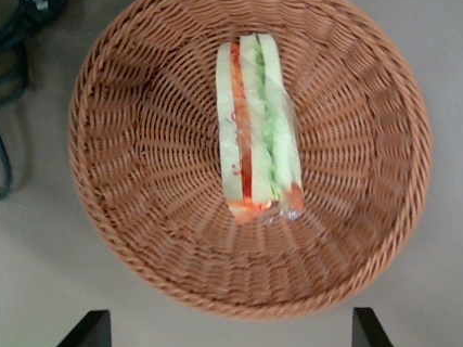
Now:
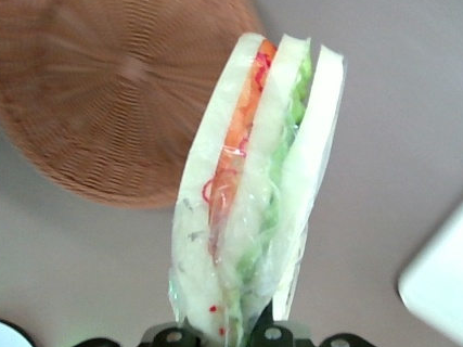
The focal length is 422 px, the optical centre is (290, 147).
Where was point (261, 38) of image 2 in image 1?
moved
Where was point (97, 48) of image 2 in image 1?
[203, 123]
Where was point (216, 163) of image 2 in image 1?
moved
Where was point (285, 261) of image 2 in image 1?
moved
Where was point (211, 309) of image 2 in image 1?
moved
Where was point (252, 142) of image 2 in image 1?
moved
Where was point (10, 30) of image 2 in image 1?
[105, 104]
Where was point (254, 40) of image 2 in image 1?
moved
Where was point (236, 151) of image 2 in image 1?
moved
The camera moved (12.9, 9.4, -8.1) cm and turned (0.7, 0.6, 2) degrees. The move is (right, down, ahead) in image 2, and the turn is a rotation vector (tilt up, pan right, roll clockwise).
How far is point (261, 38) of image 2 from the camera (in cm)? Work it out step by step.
In image 1: it moved, so can't triangulate
Depth by eye ~ 19.9 cm
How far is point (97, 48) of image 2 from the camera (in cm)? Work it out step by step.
In image 1: (203, 123)
Lens distortion: small
Corrected for the turn = (203, 123) rotated by (-0.7, -0.6, -2) degrees = (198, 131)
Parallax in x = 198 - 97 = 101 px
Pixels from centre = 198 - 290 = -92 px
Depth = (focal length * move right - pixels from centre * move ahead) / parallax = (422 * 12.9 - (-92) * (-8.1)) / 101 = (5443.8 - 745.2) / 101 = 4698.6 / 101 = 46.5 cm
